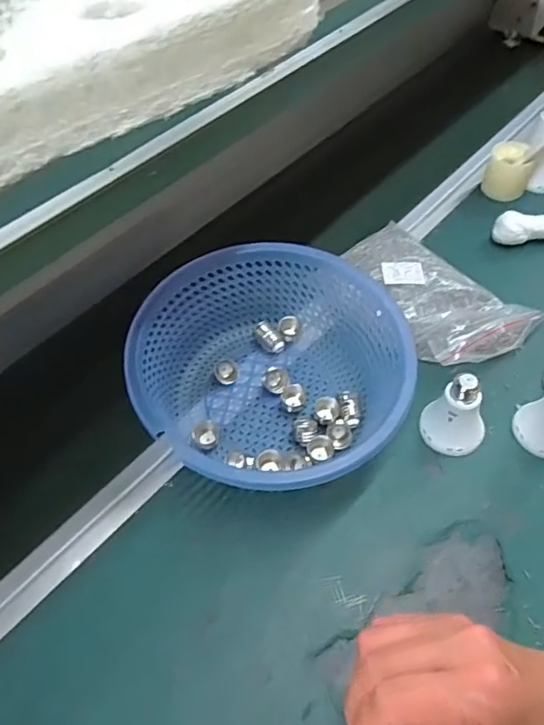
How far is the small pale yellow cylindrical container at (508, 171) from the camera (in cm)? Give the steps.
Edge pixels: (519, 142), (497, 201)
Actual size ≈ 9.3 cm
Apparent size = √((519 − 497)² + (201 − 142)²) = 63 px
Focal length ≈ 550 px
Depth = focal length × actual size / apparent size = 550 × 9.3 / 63 = 81.2 cm
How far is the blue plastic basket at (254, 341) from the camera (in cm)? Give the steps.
Edge pixels: (123, 367), (418, 367)
Actual size ≈ 30.6 cm
Apparent size = 418 − 123 = 295 px
Depth = focal length × actual size / apparent size = 550 × 30.6 / 295 = 57.1 cm
